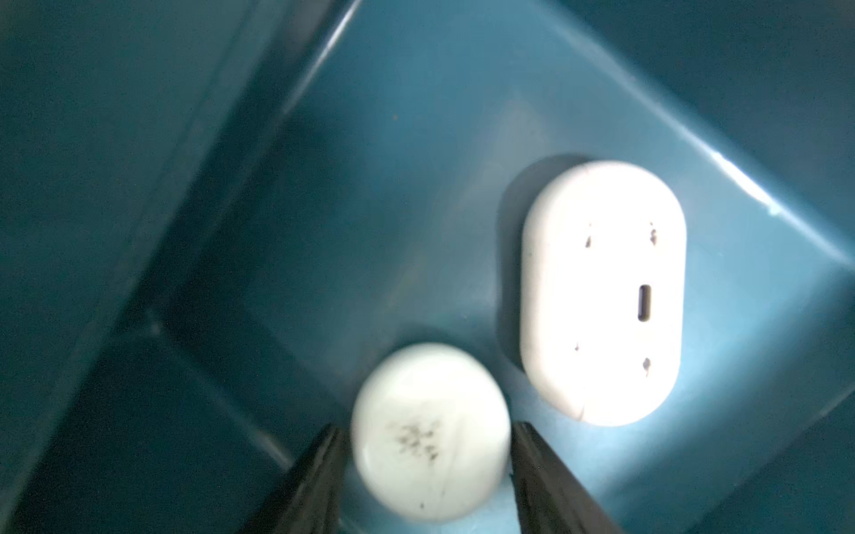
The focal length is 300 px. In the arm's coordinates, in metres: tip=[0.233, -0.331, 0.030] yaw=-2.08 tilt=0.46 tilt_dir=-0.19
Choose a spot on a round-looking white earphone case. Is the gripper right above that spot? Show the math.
Round-looking white earphone case: pixel (430, 429)
Going straight down, the gripper lands at: (427, 434)
Offset right in the image ≈ 0.003 m
Offset up in the image ≈ 0.007 m
Image right, in the arm's axes = (cos(yaw), sin(yaw)) = (cos(-2.08), sin(-2.08)) = (-0.487, -0.873)
Image up, in the arm's axes = (-sin(yaw), cos(yaw)) = (0.873, -0.487)
Move = offset right * image right + offset up * image up = 0.003 * (-0.487, -0.873) + 0.007 * (0.873, -0.487) = (0.005, -0.006) m
New position = tip + move = (0.233, -0.331) + (0.005, -0.006) = (0.238, -0.337) m
Distance to move = sqrt(0.005^2 + (-0.006)^2) = 0.008 m
Lined up (within 0.02 m)? 0.008 < 0.02, so yes
